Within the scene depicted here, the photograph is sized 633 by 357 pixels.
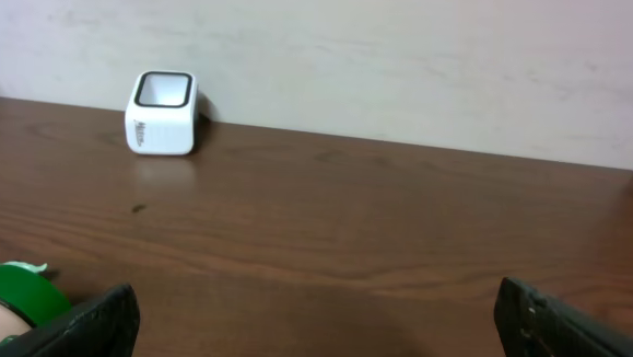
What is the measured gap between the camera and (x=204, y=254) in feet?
1.102

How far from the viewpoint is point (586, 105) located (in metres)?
0.545

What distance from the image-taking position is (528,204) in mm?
478

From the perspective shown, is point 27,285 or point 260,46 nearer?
point 27,285

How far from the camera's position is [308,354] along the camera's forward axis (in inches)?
10.26

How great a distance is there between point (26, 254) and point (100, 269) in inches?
2.82

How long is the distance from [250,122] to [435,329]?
427mm

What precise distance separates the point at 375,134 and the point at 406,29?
0.165 metres

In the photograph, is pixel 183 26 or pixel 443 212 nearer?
pixel 443 212

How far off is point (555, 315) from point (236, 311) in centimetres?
25.4

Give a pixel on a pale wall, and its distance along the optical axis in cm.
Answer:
[401, 53], 52.4 cm

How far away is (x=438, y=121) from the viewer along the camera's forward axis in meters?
0.573

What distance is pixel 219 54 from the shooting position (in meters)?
0.541

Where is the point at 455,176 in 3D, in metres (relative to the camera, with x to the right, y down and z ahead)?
(0.204, -0.002, 0.524)

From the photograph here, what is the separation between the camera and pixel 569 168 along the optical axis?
1.939 feet

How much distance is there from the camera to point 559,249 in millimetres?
403

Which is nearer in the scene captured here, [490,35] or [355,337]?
[355,337]

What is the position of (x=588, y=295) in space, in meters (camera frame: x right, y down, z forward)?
(0.265, 0.113, 0.345)
